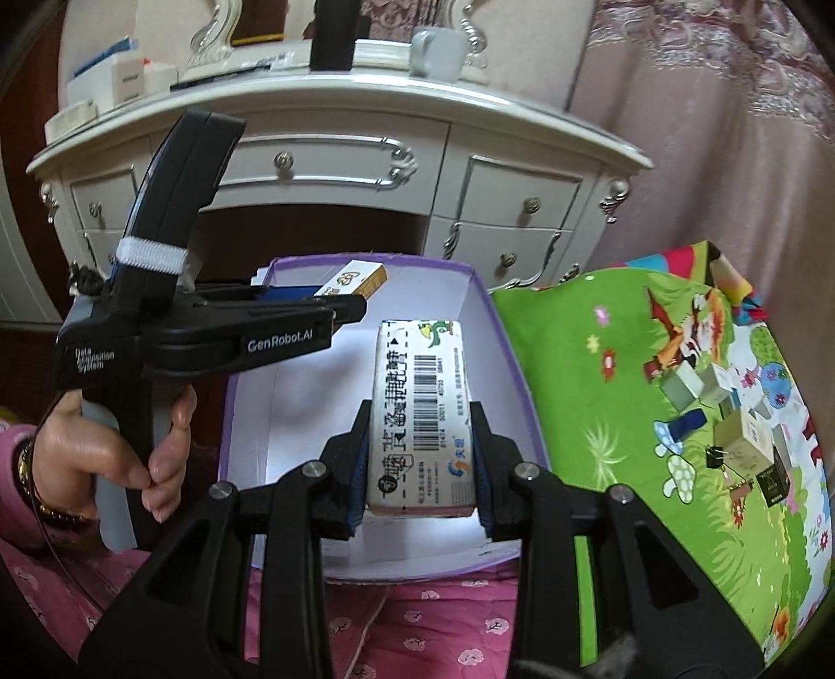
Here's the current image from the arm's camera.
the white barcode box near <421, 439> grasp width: 32 millimetres
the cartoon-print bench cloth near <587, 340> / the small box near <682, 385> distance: 146 millimetres
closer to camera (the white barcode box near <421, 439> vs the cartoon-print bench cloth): The white barcode box
